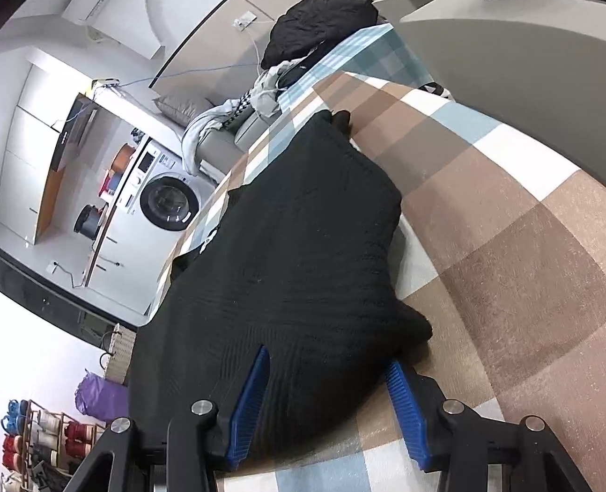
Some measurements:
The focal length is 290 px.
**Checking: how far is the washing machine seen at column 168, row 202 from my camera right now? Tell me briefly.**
The washing machine seen at column 168, row 202 sits about 2.133m away.

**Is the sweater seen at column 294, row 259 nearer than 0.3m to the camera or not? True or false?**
true

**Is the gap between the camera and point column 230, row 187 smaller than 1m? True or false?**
true

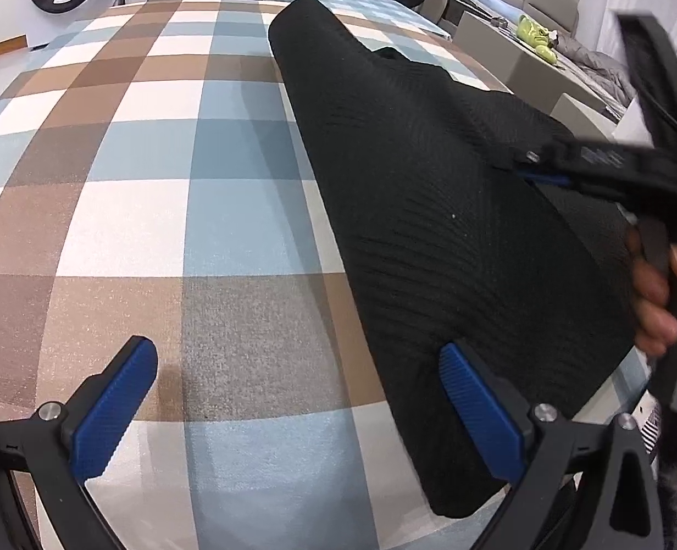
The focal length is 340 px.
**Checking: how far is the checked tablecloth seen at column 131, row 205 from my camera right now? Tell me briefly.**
The checked tablecloth seen at column 131, row 205 sits about 0.165m away.

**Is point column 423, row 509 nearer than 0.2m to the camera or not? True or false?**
true

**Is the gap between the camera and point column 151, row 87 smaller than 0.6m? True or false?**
true

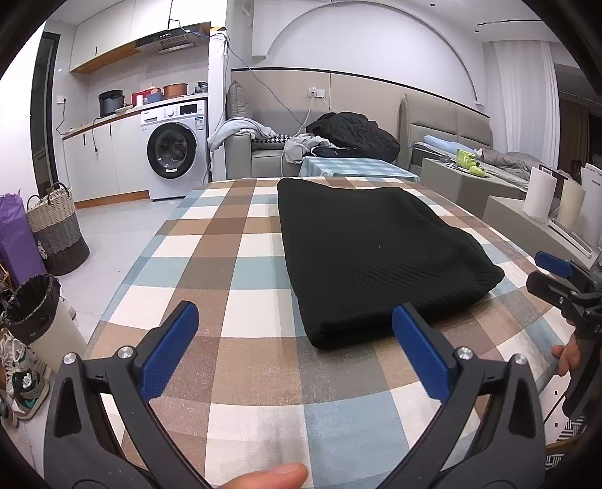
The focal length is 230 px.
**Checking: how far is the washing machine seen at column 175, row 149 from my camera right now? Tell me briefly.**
The washing machine seen at column 175, row 149 sits about 1.955m away.

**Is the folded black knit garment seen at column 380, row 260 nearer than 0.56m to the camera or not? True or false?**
true

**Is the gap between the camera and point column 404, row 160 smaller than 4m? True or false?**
true

